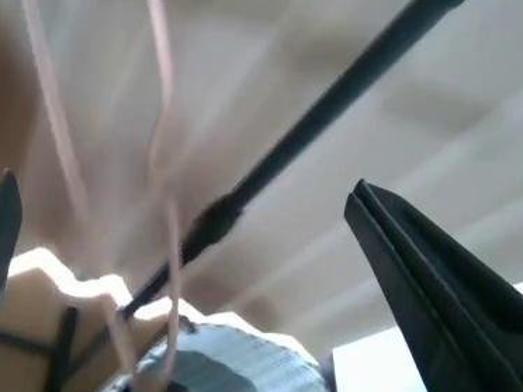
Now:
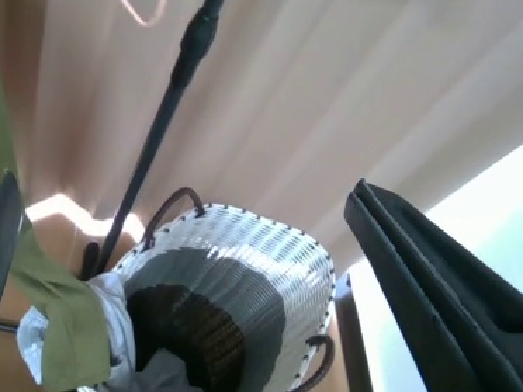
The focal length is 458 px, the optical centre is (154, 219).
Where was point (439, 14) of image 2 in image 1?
[477, 155]
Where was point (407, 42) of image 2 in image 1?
[437, 174]
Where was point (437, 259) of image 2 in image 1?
on the gripper
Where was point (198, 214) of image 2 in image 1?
[190, 332]
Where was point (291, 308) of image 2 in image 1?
out of view
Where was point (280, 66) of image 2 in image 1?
[296, 177]
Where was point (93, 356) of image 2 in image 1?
out of view
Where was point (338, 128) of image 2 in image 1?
[347, 235]
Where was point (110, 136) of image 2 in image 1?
[100, 212]
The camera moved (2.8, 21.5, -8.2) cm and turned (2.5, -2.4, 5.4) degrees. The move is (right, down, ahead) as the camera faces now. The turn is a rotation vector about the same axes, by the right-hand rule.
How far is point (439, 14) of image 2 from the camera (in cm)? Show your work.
Match in image 1: (477, 155)
Lens distortion: small
With the camera's turn undone = (477, 155) rotated by (-2.5, 2.4, -5.4) degrees = (497, 142)
Shift in y = 142 - 14 = 128 px
Pixels from centre = 142 - 219 = -77 px
Depth = (focal length * move down - pixels from centre * move ahead) / shift = (458 * 21.5 - (-77) * (-8.2)) / 128 = (9847 - 631.4) / 128 = 9215.6 / 128 = 72.0 cm
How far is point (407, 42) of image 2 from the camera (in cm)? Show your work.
Match in image 1: (437, 174)
Lens distortion: small
With the camera's turn undone = (437, 174) rotated by (-2.5, 2.4, -5.4) degrees = (458, 165)
Shift in y = 165 - 42 = 123 px
Pixels from centre = 165 - 219 = -54 px
Depth = (focal length * move down - pixels from centre * move ahead) / shift = (458 * 21.5 - (-54) * (-8.2)) / 123 = (9847 - 442.8) / 123 = 9404.2 / 123 = 76.5 cm
